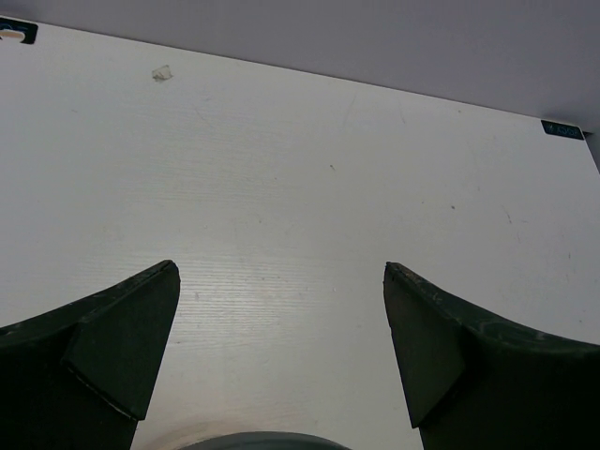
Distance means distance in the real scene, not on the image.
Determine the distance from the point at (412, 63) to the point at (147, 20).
Best guess: 39.3 cm.

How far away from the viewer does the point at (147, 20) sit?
Close to 47.8 cm.

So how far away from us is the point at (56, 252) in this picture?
Its depth is about 38.4 cm.

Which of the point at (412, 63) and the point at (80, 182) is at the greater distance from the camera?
The point at (412, 63) is further away.

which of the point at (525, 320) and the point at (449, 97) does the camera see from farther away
The point at (449, 97) is the more distant one.

